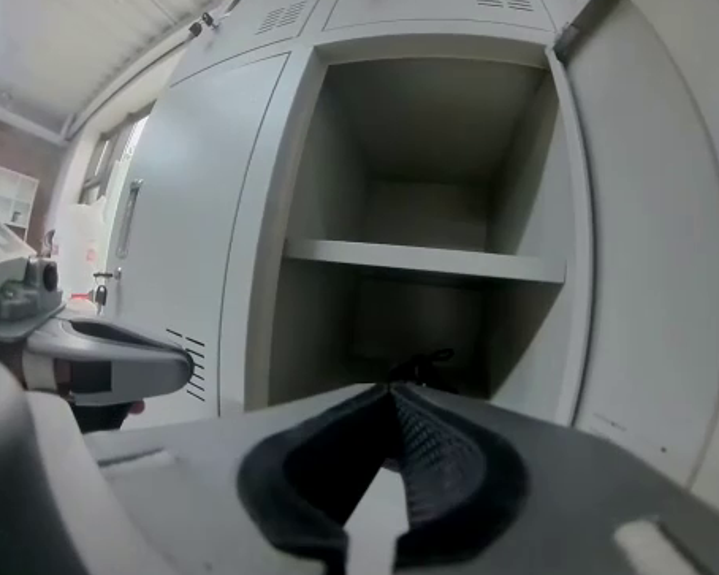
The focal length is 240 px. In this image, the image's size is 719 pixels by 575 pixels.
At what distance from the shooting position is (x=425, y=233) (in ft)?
1.781

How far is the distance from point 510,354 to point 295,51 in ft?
1.550

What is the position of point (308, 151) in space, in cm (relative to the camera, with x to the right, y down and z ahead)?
(-6.4, -15.8, 25.5)

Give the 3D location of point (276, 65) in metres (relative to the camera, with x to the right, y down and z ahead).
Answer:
(-0.102, -0.244, 0.201)

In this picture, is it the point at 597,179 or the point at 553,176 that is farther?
the point at 553,176

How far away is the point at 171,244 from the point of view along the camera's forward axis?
225 mm

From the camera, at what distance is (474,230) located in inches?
20.08

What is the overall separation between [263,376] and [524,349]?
0.945 feet

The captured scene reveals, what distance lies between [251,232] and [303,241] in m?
0.059

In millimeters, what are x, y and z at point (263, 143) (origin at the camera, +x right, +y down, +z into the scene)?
(-92, -131, 195)

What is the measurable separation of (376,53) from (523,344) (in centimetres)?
37.9

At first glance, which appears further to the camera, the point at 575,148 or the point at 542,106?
the point at 542,106

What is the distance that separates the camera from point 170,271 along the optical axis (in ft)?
0.734

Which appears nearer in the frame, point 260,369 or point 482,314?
point 260,369

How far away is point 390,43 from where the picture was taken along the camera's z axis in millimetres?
173

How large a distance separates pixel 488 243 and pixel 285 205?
17.83 inches

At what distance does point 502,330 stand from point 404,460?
31.9 centimetres

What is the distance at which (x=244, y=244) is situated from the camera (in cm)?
19.5

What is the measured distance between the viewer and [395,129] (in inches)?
13.27

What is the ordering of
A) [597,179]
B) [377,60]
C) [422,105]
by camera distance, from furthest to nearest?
1. [422,105]
2. [377,60]
3. [597,179]

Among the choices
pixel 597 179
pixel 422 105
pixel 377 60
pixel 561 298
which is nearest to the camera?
pixel 597 179

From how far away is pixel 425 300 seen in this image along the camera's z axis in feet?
1.792

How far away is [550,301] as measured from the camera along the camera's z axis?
19.5 cm
